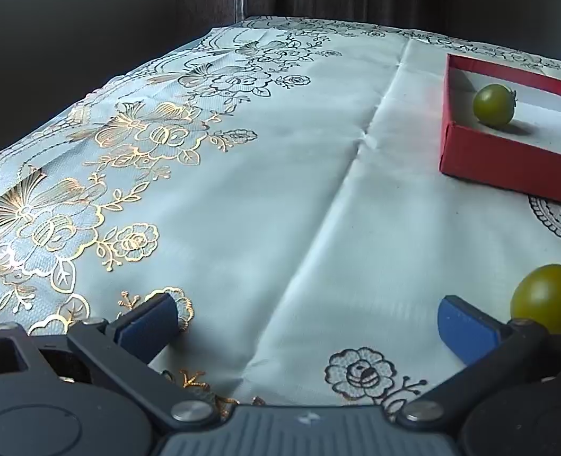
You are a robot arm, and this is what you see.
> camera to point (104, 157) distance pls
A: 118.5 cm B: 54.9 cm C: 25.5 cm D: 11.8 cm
C
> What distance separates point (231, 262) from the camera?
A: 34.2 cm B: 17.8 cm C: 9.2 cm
B
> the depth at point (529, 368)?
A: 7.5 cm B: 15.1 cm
A
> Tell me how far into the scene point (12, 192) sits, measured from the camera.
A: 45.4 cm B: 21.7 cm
B
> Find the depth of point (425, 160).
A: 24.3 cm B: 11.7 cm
A
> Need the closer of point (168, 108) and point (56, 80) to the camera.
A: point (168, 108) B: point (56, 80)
A
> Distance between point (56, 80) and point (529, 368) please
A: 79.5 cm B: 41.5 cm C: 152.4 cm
A
